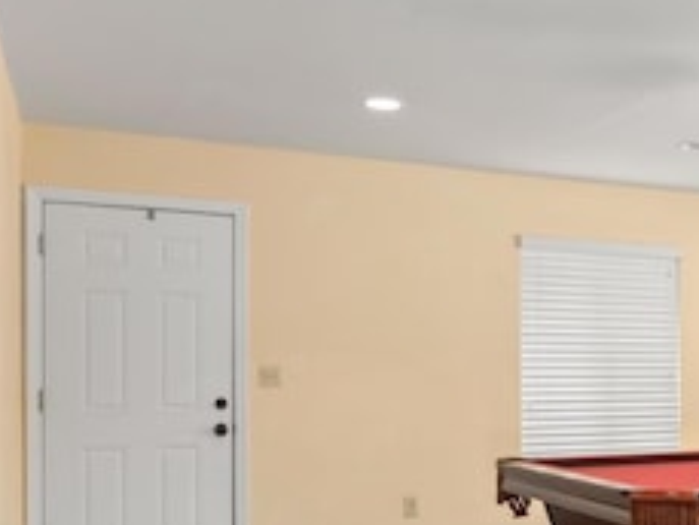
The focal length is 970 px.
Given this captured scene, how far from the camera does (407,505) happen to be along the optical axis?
5921mm

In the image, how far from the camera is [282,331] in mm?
5838

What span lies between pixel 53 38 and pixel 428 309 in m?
2.67

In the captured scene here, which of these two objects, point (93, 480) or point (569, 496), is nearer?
point (569, 496)

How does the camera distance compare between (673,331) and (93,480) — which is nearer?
(93,480)

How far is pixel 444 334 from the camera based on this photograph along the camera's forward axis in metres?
6.10

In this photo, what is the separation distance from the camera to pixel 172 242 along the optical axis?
576cm

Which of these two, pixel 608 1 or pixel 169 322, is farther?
pixel 169 322

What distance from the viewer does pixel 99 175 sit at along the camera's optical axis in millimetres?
5703

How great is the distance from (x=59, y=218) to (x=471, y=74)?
2.45 metres

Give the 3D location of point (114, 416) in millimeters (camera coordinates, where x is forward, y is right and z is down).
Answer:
(5561, -1189, 835)

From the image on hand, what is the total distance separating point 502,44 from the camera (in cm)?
393

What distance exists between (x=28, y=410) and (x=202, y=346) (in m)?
0.90

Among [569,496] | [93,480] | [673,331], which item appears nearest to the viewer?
[569,496]

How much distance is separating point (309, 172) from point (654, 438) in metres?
2.90

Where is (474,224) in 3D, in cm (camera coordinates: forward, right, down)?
(624, 80, -24)

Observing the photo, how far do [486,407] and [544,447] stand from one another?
51 centimetres

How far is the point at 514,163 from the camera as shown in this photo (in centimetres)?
602

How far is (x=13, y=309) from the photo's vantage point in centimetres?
529

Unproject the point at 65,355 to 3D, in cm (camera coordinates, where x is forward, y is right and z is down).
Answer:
(553, -140, 51)

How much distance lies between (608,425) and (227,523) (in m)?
2.53

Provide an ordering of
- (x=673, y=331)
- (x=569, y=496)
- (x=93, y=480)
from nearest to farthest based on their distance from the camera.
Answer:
1. (x=569, y=496)
2. (x=93, y=480)
3. (x=673, y=331)

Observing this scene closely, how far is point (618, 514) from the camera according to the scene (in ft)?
9.50
